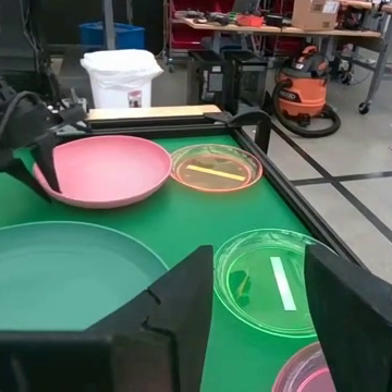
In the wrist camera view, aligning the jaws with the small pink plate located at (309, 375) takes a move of 6.3 centimeters right and 19.1 centimeters down.
